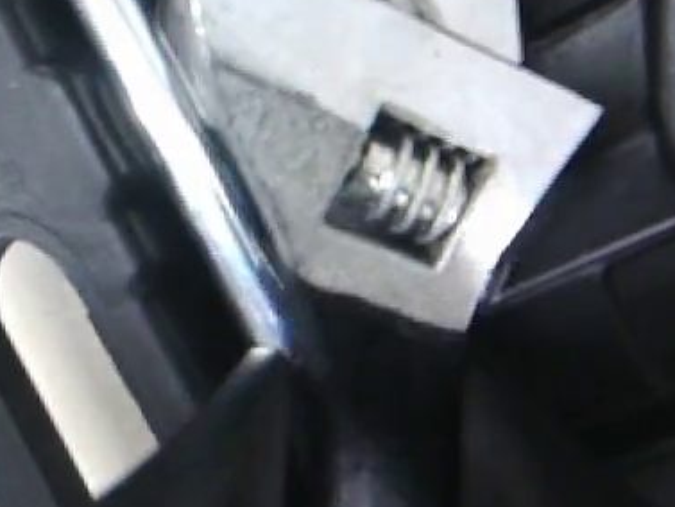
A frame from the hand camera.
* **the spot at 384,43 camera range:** 4.0 inches
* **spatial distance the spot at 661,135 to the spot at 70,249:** 3.3 inches
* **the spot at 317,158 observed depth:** 4.1 inches
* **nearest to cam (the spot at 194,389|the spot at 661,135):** the spot at 661,135
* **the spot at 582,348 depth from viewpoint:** 4.7 inches
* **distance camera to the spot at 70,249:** 5.1 inches
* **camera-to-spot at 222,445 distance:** 3.5 inches
